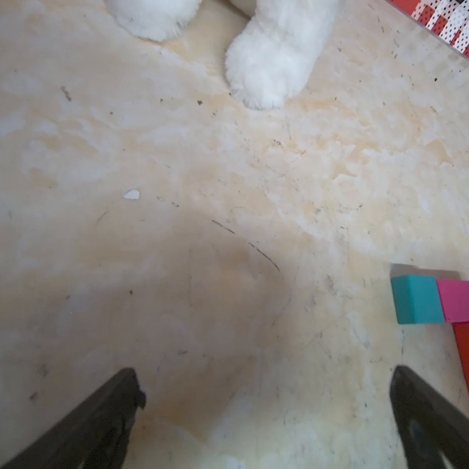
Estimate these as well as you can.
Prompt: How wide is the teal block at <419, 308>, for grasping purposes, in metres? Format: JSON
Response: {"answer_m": 0.032}

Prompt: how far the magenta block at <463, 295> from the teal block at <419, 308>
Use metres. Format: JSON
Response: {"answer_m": 0.053}

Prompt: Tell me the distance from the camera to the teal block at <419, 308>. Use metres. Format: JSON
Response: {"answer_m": 0.174}

